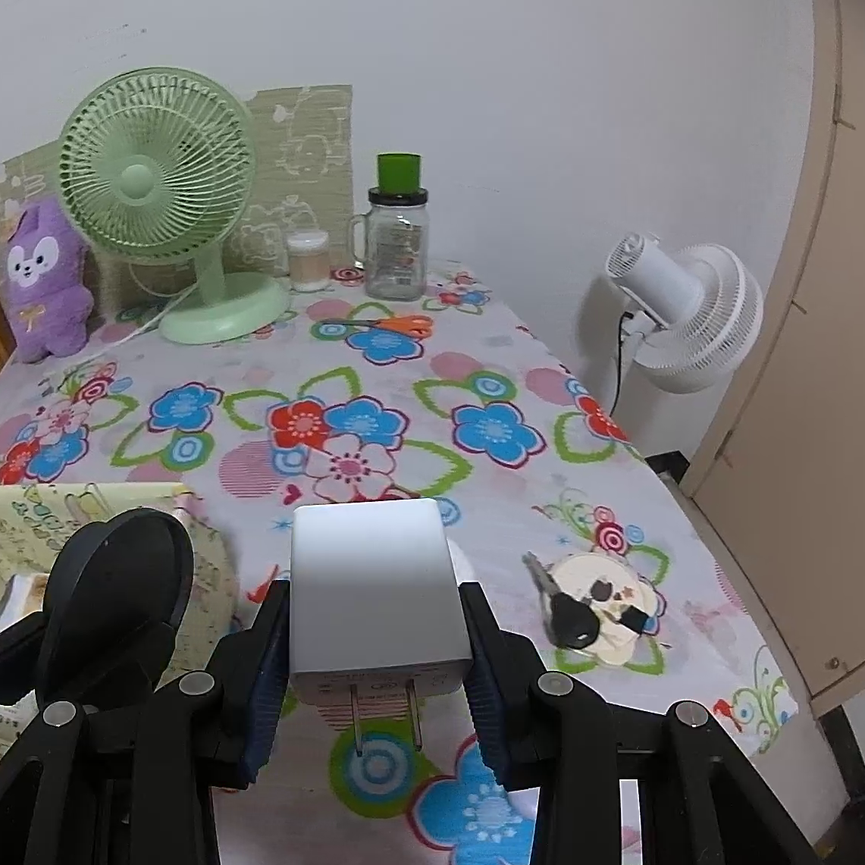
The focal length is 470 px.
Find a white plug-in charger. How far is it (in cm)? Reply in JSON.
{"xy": [376, 609], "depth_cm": 9.8}
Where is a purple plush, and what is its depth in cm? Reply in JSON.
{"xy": [47, 298], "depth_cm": 45.5}
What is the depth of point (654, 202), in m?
0.645
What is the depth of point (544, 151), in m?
0.564
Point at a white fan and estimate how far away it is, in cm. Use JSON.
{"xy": [696, 325], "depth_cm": 58.5}
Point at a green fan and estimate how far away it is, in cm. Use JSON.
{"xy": [157, 154], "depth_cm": 30.6}
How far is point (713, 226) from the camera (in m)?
0.688
